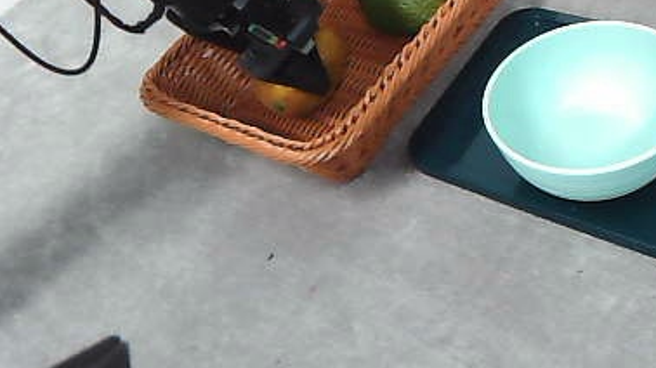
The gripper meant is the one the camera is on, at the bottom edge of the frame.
Question: How far left or right of the fingertips is the bowl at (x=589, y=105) (centimetres)?
Answer: 10.8 centimetres to the right

Question: How far forward of the tool tip is the bowl, along the tool axis (centimetres)?
Answer: 36.9 centimetres

